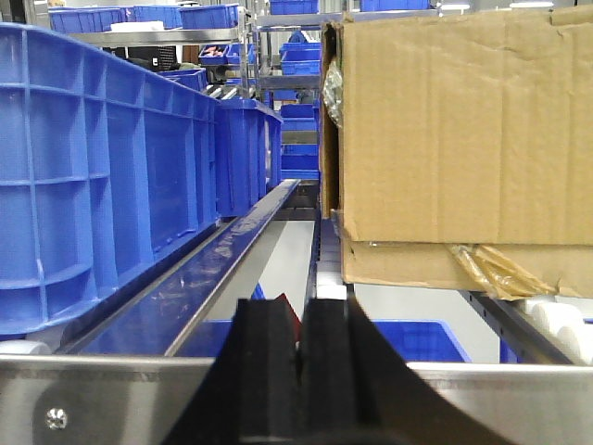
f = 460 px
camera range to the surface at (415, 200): 33 centimetres
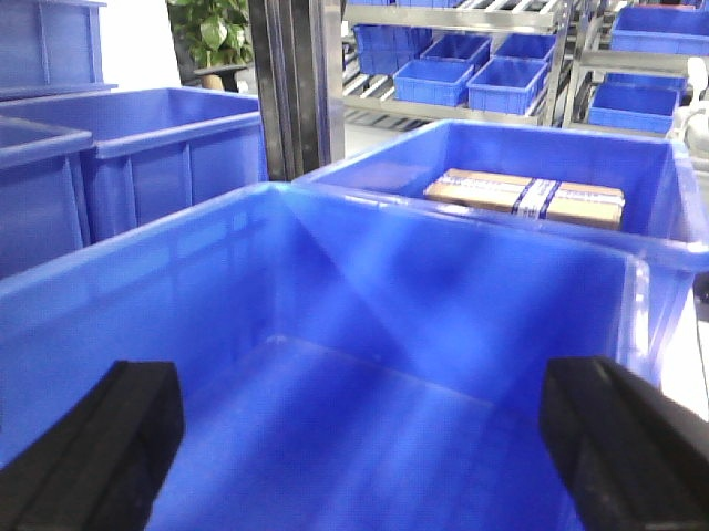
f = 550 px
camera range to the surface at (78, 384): 36 centimetres
